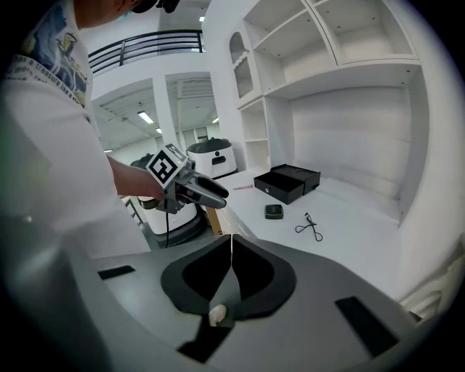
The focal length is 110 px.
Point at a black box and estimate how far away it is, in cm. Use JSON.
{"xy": [286, 182], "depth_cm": 53.6}
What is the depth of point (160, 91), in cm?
123.2
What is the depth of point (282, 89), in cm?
41.5
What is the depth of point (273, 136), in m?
0.611
